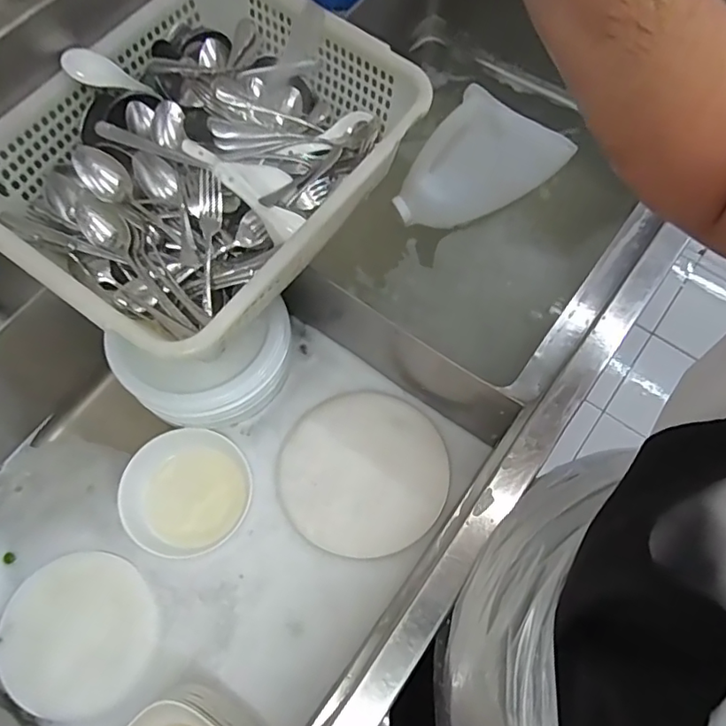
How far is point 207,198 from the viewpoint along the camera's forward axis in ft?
2.071

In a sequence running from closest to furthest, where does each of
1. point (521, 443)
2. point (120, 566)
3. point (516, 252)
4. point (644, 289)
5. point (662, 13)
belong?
point (662, 13) < point (521, 443) < point (644, 289) < point (120, 566) < point (516, 252)

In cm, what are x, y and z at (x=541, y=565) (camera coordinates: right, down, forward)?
(10.5, 11.9, 30.9)

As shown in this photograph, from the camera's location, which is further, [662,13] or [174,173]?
[174,173]

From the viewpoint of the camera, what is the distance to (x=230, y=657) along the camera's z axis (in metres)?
0.645

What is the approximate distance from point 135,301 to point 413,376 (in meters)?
0.367

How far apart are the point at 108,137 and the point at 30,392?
35.0 cm

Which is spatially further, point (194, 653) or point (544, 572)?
point (194, 653)

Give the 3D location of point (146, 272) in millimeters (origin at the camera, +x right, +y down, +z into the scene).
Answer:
(-236, -96, 623)

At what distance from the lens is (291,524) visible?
69.9 cm

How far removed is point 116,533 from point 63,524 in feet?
0.249

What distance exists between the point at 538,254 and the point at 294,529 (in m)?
0.560

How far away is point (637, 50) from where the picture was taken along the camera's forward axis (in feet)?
0.985

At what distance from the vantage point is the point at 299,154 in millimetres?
681

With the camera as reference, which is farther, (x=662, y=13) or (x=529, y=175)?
(x=529, y=175)

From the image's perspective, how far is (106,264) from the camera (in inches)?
24.40

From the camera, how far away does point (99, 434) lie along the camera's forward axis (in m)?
0.764

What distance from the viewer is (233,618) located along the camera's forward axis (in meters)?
0.665

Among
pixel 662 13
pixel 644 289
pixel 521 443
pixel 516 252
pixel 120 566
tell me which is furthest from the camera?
pixel 516 252

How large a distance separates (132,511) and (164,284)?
1.034ft

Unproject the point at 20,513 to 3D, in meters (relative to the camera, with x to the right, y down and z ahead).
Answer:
(-0.454, 0.202, 0.727)

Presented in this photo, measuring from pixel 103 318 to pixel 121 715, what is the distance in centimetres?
46.4

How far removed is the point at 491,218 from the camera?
888 mm
